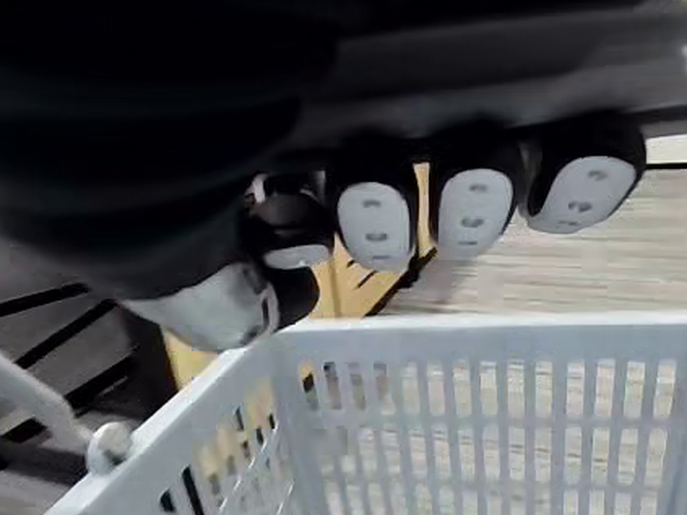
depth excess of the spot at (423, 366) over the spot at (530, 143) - 20.3 cm
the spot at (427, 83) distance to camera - 6.7 cm
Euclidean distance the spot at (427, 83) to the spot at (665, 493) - 29.5 cm
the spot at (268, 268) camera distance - 9.1 cm
